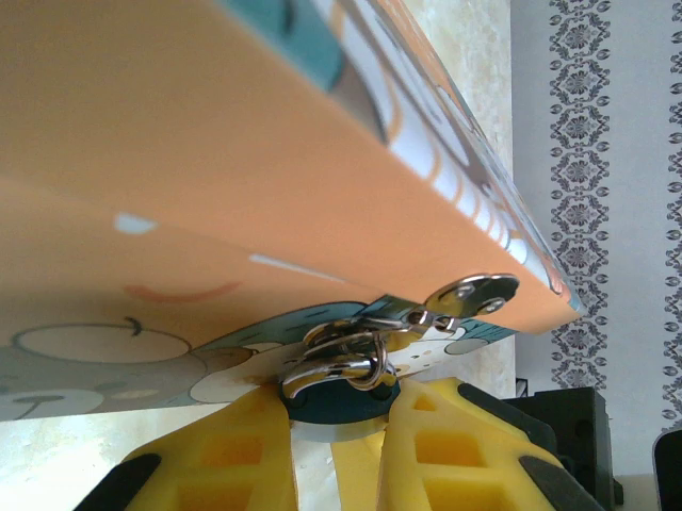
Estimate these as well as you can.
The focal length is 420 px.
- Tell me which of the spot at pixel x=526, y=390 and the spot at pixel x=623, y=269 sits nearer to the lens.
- the spot at pixel x=623, y=269
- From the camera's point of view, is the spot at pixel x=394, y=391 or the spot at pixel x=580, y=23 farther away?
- the spot at pixel x=580, y=23
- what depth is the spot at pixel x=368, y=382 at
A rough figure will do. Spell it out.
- eight centimetres
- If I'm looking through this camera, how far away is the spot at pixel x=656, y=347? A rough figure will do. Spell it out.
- fifty-five centimetres
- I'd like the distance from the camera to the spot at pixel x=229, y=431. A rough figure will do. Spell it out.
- seven centimetres
